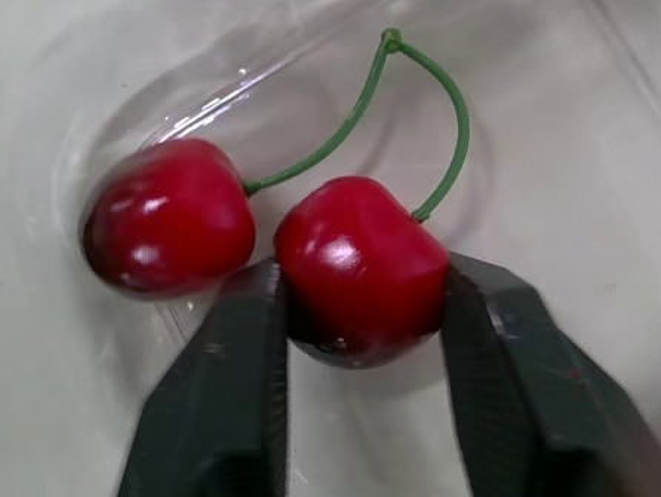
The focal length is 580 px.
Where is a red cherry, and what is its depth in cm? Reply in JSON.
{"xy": [168, 223], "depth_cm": 9.4}
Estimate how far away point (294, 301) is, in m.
0.095
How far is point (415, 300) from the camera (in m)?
0.090
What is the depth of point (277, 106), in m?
0.116
